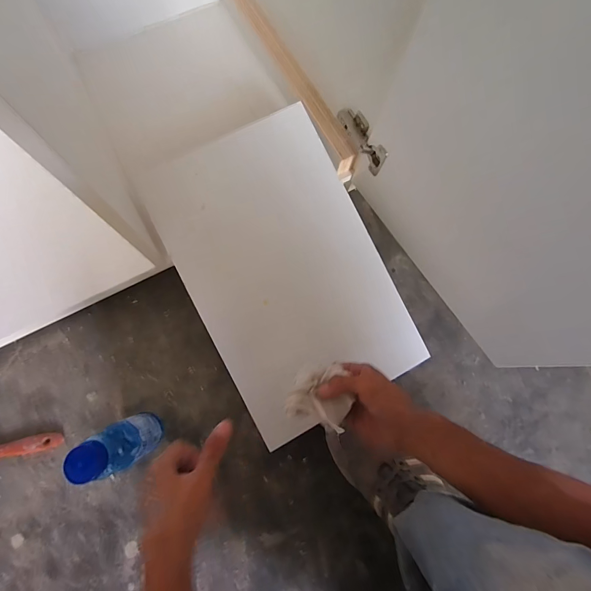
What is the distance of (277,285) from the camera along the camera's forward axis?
56.1 centimetres

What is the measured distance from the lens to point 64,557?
523 mm

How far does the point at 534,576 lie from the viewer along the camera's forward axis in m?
0.210

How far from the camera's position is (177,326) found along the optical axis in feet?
2.005

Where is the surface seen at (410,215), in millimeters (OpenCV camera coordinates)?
(184, -132, 554)

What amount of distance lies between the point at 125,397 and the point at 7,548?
26.5 centimetres

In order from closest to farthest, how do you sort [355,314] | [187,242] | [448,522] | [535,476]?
[448,522], [535,476], [187,242], [355,314]

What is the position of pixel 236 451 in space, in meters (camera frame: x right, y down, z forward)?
(-0.100, 0.254, 0.577)

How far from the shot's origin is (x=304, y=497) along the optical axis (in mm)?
572

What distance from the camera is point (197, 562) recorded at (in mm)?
536

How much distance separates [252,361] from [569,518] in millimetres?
390

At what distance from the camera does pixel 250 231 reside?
1.810 feet

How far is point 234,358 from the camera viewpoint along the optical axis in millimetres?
537

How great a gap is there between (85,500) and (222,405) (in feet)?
0.819

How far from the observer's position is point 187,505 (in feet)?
1.122

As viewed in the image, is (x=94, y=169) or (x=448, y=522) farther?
(x=94, y=169)

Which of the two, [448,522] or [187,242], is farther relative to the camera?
[187,242]

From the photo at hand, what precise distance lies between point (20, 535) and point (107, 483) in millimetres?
143

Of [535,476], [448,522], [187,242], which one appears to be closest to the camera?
[448,522]

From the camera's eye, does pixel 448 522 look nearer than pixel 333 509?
Yes

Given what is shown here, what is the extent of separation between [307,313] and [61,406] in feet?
1.463

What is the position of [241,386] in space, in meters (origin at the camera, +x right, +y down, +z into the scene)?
(-0.087, 0.139, 0.539)

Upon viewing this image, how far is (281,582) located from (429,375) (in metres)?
0.400
